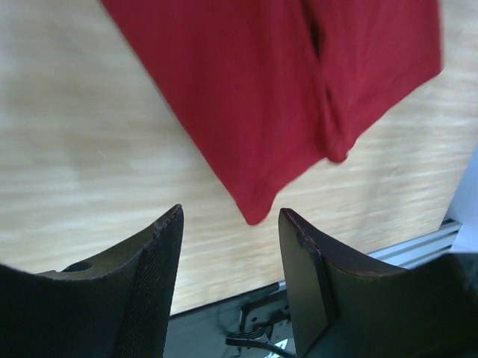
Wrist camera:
end effector lateral offset to the red cloth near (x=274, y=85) - Right 28 millimetres
the red cloth distance along gripper axis - 97 millimetres
